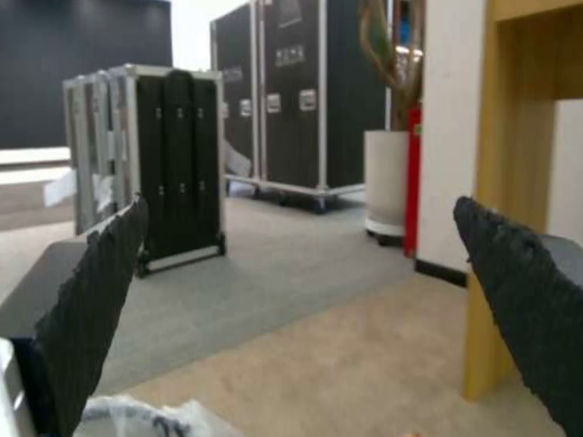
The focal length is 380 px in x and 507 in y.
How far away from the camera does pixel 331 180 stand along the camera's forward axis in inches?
107.79

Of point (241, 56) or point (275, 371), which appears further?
point (241, 56)

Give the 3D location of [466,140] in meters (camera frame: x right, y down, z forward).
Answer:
(0.691, -0.232, 1.517)

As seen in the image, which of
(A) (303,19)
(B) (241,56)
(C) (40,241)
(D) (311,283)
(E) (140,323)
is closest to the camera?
(E) (140,323)

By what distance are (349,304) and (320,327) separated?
0.676 ft

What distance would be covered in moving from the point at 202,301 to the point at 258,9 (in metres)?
2.088

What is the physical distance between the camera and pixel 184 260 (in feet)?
6.162

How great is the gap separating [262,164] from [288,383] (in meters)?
2.253

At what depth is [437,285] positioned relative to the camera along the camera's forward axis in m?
1.589

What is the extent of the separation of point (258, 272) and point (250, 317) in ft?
1.390

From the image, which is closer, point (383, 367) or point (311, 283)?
point (383, 367)

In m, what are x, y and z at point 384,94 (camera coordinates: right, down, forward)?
(0.728, -0.739, 3.003)

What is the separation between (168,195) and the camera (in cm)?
174.3

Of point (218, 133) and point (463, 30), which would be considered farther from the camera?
point (218, 133)

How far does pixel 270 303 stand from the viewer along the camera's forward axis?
1451 millimetres

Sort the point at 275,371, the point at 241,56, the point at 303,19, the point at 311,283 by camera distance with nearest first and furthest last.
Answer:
the point at 275,371 < the point at 311,283 < the point at 303,19 < the point at 241,56

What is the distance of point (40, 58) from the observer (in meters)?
4.872

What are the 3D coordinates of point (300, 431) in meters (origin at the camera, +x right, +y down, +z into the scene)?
(0.018, 0.358, 0.837)

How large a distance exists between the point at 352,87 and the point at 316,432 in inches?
88.02

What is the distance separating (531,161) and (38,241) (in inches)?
95.75

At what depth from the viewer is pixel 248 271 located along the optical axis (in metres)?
1.784

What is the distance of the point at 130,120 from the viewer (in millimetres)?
1582

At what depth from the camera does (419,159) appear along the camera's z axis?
1.825m
